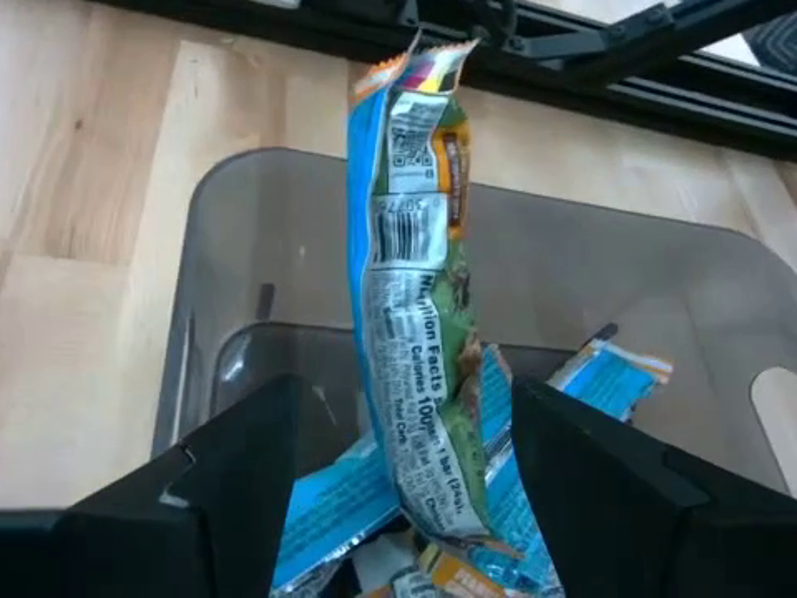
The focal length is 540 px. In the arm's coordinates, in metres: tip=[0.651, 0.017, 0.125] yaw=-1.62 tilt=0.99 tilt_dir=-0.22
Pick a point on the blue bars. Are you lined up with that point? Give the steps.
Blue bars: pixel (336, 515)
Spot straight below the gripper: (372, 442)
Offset right in the image: about -0.003 m
Offset up in the image: about -0.009 m
Image right, in the arm's axes = (cos(yaw), sin(yaw)) = (cos(-1.62), sin(-1.62)) = (-0.049, -0.999)
Image up, in the arm's axes = (-sin(yaw), cos(yaw)) = (0.999, -0.049)
Move = offset right * image right + offset up * image up = -0.003 * (-0.049, -0.999) + (-0.009) * (0.999, -0.049) = (-0.009, 0.003) m
Goal = tip + move = (0.651, 0.017) + (-0.009, 0.003) = (0.642, 0.020) m
Length of the move = sqrt((-0.009)^2 + 0.003^2) = 0.009 m
Lined up (within 0.02 m)? 0.009 < 0.02, so yes
